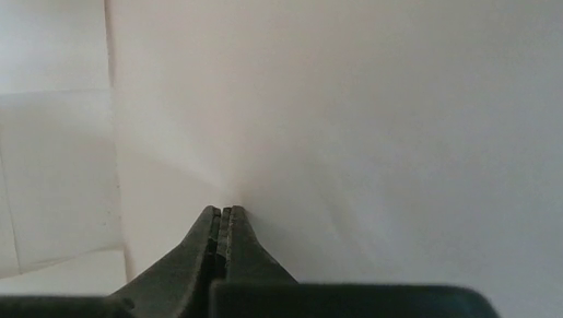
(1) Depth to pixel 345,306, please. Round it. Write numbers in words.
Solution: Three centimetres
(2) What is the distance between the camera and pixel 282,278? Round it. Write numbers in words.
Solution: Nine centimetres
(3) i need the depth for pixel 255,262
Round it. Write numbers in words.
Solution: Ten centimetres
(4) Is the camera closer to pixel 249,260 than to pixel 458,295? (Y/N)
Solution: N
(5) Need to know the nearer one: pixel 177,254 or pixel 24,308.
Solution: Pixel 24,308
(6) I'm wondering how far pixel 282,278 is from pixel 249,260. Round it. Write numbers in words.
Solution: One centimetre
(7) Distance of pixel 458,295 relative to pixel 177,254? Round it. Write numbers in words.
Solution: Seven centimetres
